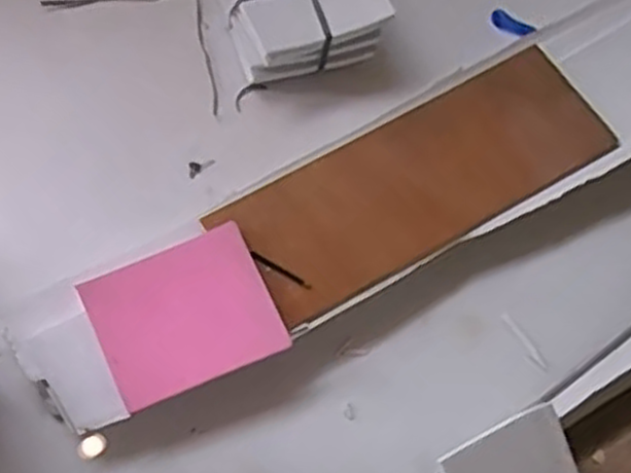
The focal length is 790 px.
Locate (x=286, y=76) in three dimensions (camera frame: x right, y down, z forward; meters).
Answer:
(-0.059, -0.277, 1.428)

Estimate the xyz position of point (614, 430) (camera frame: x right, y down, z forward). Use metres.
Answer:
(0.486, 0.331, 1.426)

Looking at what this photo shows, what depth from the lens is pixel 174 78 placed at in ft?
4.579

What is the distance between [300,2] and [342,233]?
422 millimetres

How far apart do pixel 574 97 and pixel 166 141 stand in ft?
2.322

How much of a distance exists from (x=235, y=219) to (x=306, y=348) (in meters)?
0.234

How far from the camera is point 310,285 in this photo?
49.76 inches

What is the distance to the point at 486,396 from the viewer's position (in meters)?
1.296

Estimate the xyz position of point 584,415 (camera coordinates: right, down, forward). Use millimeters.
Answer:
(427, 300, 1385)

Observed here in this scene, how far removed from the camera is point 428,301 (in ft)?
4.369

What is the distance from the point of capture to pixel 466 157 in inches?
56.05

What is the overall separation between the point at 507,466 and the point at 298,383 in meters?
0.348

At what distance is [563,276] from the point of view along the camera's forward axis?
139.2 cm

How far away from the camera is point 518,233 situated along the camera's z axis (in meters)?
1.389

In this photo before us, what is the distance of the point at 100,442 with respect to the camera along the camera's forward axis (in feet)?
3.734

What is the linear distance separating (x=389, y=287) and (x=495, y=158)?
30.3 centimetres

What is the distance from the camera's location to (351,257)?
52.02 inches

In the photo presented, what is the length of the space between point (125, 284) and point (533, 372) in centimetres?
65.9
